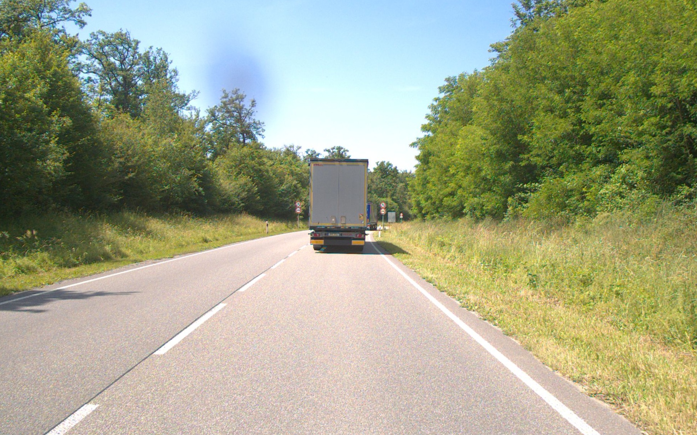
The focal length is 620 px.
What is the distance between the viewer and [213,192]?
199 ft

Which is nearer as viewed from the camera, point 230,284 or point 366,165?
point 230,284

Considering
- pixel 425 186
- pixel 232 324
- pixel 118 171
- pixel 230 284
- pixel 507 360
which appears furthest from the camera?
pixel 425 186

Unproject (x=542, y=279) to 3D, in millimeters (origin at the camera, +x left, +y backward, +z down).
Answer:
(-4124, -13152, 1258)

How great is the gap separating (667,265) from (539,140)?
1520cm

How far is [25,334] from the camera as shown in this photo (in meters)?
8.07

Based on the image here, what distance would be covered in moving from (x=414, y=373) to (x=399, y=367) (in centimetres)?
37

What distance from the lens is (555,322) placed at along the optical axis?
918cm

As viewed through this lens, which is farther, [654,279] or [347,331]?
[654,279]

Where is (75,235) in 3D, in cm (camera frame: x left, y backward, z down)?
(1107, -2524, 69)

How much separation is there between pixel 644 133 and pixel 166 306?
14413 mm

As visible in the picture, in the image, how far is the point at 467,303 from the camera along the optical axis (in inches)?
438

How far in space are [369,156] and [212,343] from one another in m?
19.5

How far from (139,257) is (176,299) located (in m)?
12.9

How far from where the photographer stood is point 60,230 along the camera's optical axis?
24301 millimetres

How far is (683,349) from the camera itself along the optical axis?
7.39 metres

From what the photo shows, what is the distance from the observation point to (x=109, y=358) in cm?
671

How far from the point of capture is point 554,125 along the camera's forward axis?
23.6 m

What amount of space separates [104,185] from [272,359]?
1146 inches

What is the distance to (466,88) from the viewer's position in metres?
51.3

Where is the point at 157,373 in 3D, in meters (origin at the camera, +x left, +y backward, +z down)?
(1.87, -6.07, 1.45)

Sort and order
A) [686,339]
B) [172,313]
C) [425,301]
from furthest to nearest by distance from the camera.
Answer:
1. [425,301]
2. [172,313]
3. [686,339]

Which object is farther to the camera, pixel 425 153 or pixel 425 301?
pixel 425 153
